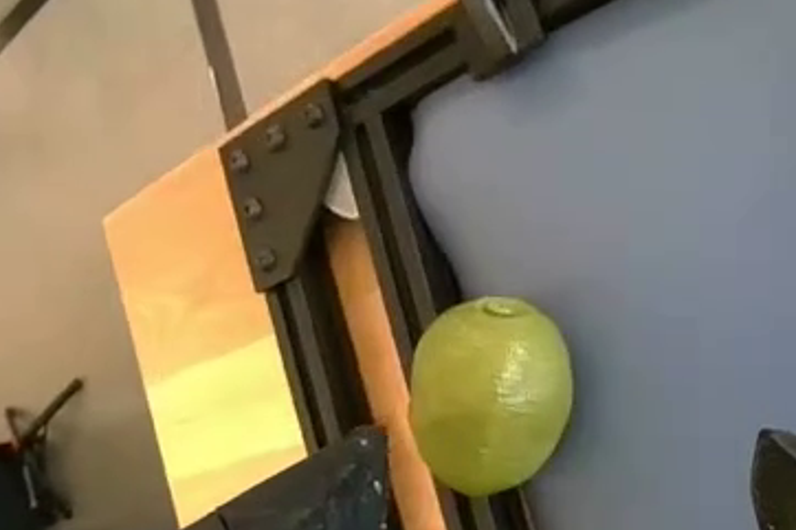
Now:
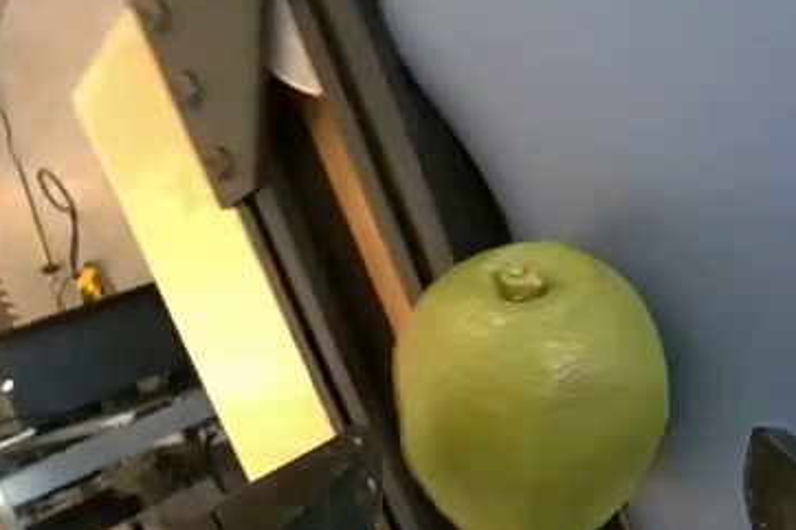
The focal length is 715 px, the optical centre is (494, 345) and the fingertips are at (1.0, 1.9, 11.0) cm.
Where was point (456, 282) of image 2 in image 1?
[450, 318]
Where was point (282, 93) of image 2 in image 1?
[323, 218]
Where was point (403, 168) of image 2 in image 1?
[409, 263]
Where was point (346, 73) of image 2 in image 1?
[380, 205]
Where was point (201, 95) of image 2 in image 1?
[263, 214]
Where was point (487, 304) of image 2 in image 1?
[470, 327]
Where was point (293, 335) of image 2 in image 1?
[290, 386]
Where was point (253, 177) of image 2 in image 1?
[292, 269]
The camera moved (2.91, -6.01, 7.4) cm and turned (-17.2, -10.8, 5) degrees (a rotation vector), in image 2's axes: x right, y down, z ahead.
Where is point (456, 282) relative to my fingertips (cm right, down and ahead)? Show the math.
In image 1: (450, 318)
Lens distortion: small
Corrected for the turn = (450, 318) rotated by (17.2, 10.8, -5) degrees = (575, 91)
Disparity in y = 91 - 282 = -191 px
Pixels from centre = 91 - 345 = -254 px
Depth = (focal length * move down - pixels from centre * move ahead) / disparity = (715 * (-6.01) - (-254) * 7.4) / (-191) = (-4297.15 - (-1879.6)) / (-191) = -2417.55 / (-191) = 12.7 cm
Right of the camera = (x - centre x) * depth / focal length = (456 - 494) * 12.7 / 715 = -0.7 cm
Down from the camera = (y - centre y) * depth / focal length = (282 - 345) * 12.7 / 715 = -1.1 cm
From the fingertips = (right, down, depth) - fingertips = (-0.7, -1.1, 12.7) - (1.0, 1.9, 11.0) = (-1.7, -3.0, 1.7) cm
Between the fingers? no
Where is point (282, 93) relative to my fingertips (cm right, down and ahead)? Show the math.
In image 1: (323, 218)
Lens distortion: small
Corrected for the turn = (323, 218) rotated by (17.2, 10.8, -5) degrees = (431, -5)
Disparity in x = 431 - 282 = 149 px
Pixels from centre = 431 - 494 = -63 px
Depth = (focal length * move right - pixels from centre * move ahead) / disparity = (715 * 2.91 - (-63) * 7.4) / 149 = (2080.65 - (-466.2)) / 149 = 2546.85 / 149 = 17.1 cm
Right of the camera = (x - centre x) * depth / focal length = (282 - 494) * 17.1 / 715 = -5.1 cm
Down from the camera = (y - centre y) * depth / focal length = (93 - 345) * 17.1 / 715 = -6.0 cm
From the fingertips = (right, down, depth) - fingertips = (-5.1, -6.0, 17.1) - (1.0, 1.9, 11.0) = (-6.1, -7.9, 6.1) cm
Between the fingers? no
